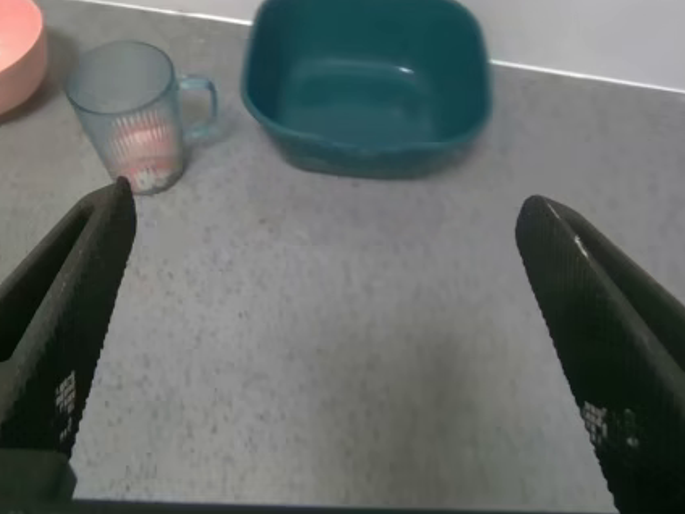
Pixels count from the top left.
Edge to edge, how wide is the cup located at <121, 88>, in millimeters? 107mm
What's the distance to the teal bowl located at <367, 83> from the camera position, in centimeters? 54.9cm
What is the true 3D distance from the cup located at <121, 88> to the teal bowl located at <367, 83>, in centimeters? 25.3cm
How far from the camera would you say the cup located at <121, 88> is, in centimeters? 43.0cm
